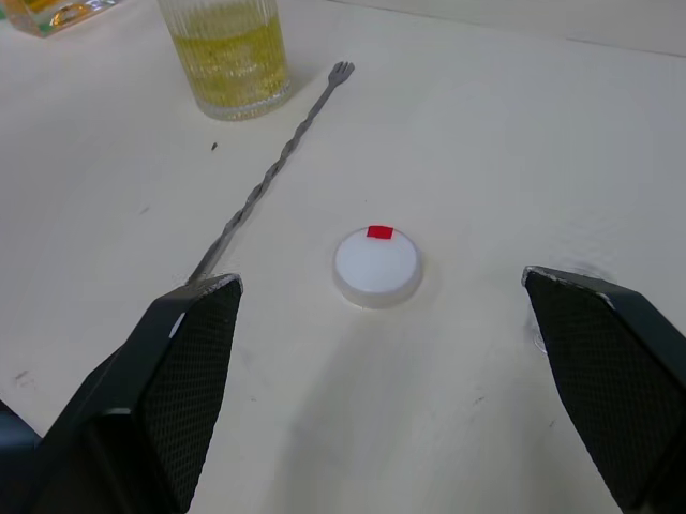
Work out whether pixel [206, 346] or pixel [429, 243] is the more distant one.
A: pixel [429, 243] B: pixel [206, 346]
A

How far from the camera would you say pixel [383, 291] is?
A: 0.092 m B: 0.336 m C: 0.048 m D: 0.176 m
D

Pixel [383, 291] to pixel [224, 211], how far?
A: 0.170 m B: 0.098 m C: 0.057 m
B

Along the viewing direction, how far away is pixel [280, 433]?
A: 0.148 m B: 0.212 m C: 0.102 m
A

